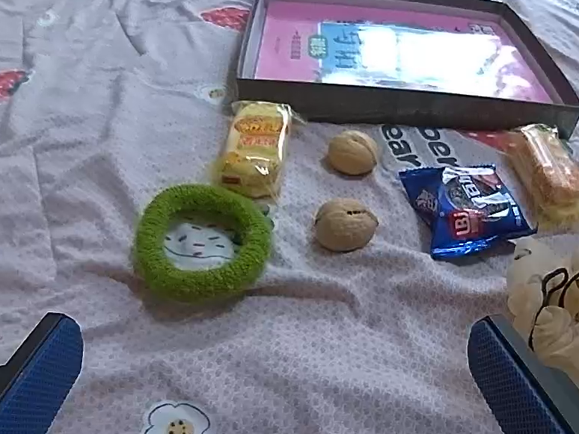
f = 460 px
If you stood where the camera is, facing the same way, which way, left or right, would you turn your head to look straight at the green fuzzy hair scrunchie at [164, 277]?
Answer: left
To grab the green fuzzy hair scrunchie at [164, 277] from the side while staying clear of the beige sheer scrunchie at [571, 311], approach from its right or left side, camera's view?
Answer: left
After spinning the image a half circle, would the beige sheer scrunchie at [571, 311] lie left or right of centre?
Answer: left
